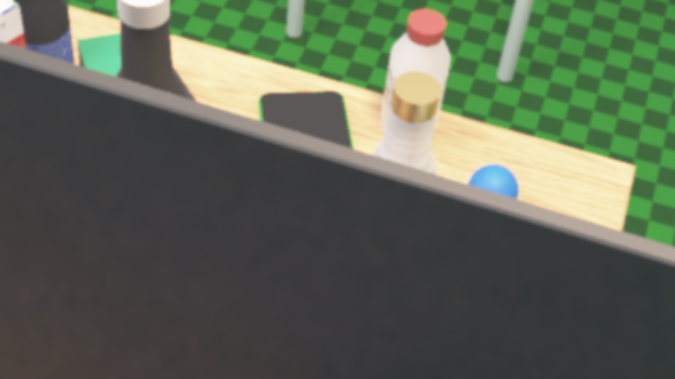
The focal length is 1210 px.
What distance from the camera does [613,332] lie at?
42.9 centimetres

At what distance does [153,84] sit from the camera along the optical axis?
2.416ft

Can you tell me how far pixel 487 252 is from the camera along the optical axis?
0.420 m

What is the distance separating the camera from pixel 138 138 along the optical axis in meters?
0.438

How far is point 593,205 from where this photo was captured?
1025mm

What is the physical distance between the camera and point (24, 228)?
0.505m

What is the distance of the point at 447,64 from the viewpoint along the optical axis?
99.8cm

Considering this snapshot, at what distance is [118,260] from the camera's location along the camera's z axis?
49.9 centimetres
